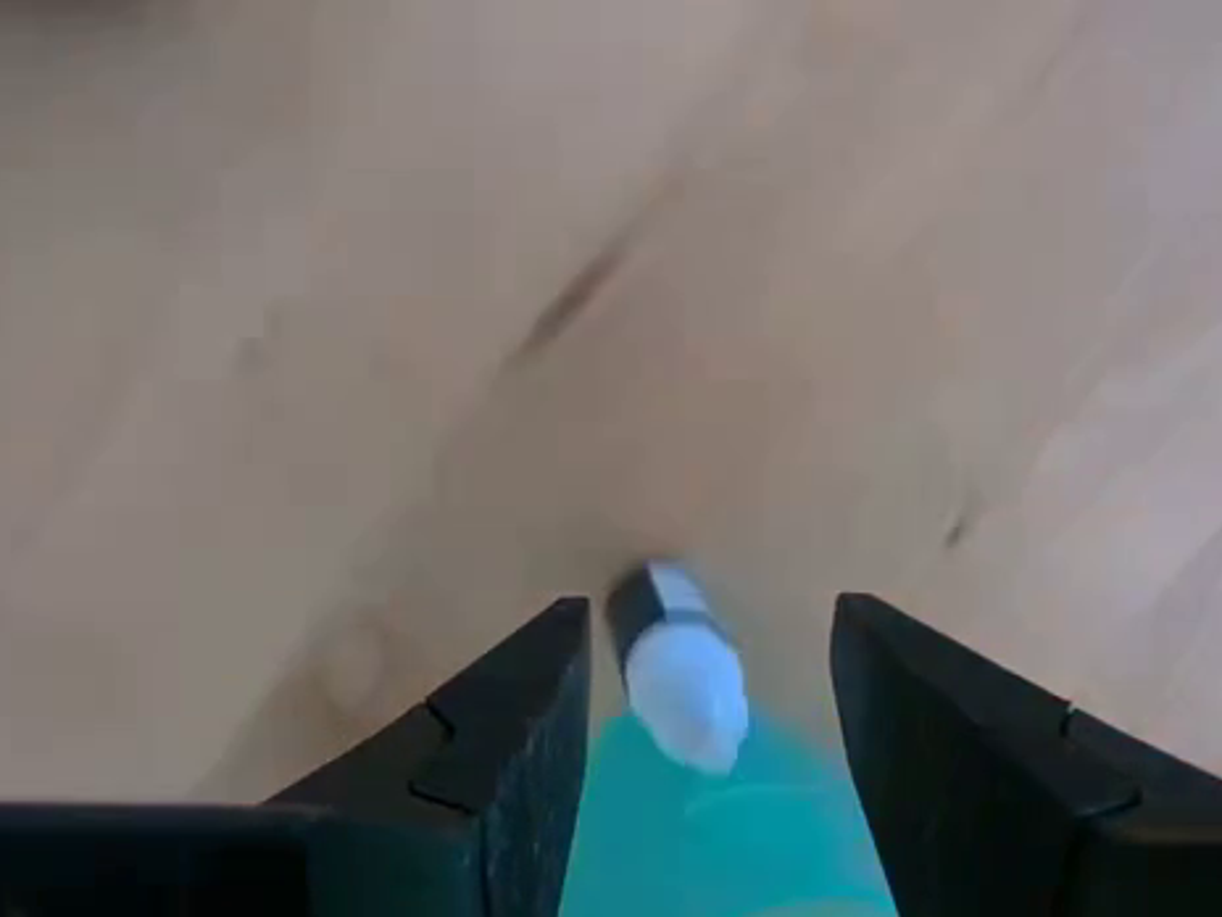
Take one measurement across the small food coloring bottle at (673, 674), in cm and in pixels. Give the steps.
Actual size ≈ 1.9 cm
Edge pixels: (624, 703), (729, 642)
Size in the image = √((729 - 624)² + (703 - 642)²) = 121 px
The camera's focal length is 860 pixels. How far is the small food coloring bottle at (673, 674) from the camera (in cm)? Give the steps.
Distance from the camera = focal length × actual size / size in the image = 860 × 1.9 / 121 = 13.5 cm
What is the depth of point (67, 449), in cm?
13.3
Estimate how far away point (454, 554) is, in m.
0.149
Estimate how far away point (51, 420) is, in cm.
13.2
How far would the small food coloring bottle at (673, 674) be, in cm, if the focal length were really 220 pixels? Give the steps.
Distance from the camera = focal length × actual size / size in the image = 220 × 1.9 / 121 = 3.5 cm
